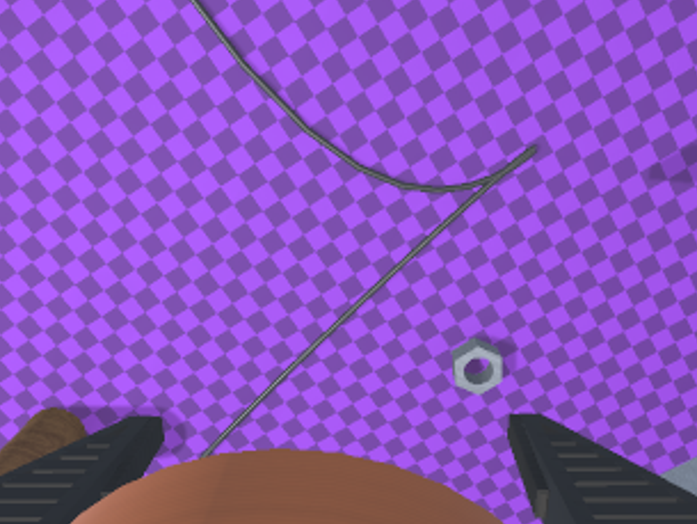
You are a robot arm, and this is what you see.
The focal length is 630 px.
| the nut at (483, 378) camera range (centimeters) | 35 |
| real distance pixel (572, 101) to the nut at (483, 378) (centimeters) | 15 |
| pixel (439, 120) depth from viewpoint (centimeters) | 32 |
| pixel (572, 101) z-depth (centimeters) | 32 |
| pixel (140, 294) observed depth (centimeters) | 35 |
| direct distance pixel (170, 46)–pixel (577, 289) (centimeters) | 24 |
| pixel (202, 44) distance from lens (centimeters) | 32 |
